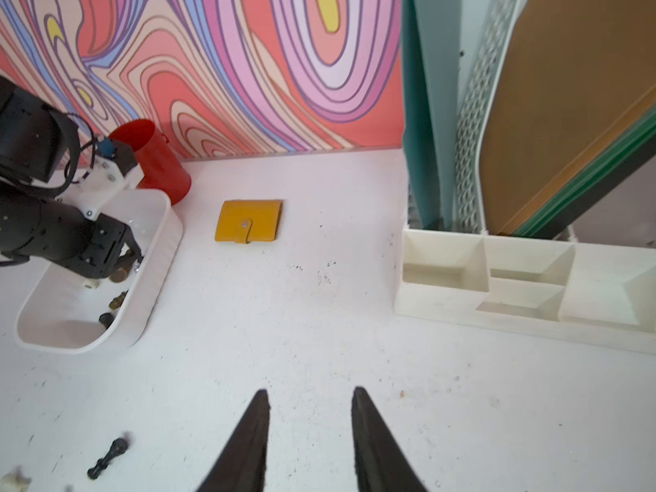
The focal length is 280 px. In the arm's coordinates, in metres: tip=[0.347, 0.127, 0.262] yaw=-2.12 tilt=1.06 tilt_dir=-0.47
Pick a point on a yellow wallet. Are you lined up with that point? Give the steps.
Yellow wallet: at (247, 222)
Where the gripper would land, going straight down: (345, 430)
Error right in the image ≈ -0.145 m
Error up in the image ≈ 0.269 m
Image right, in the arm's axes = (cos(yaw), sin(yaw)) = (cos(-2.12), sin(-2.12)) = (-0.522, -0.853)
Image up, in the arm's axes = (-sin(yaw), cos(yaw)) = (0.853, -0.522)
Move = error right × image right + error up × image up = -0.145 × (-0.522, -0.853) + 0.269 × (0.853, -0.522) = (0.305, -0.017) m
New position = tip + move = (0.347, 0.127) + (0.305, -0.017) = (0.652, 0.110) m
Length of the move = √(0.305² + (-0.017)²) = 0.305 m
Lined up (within 0.02 m)? 0.305 ≥ 0.02, so no
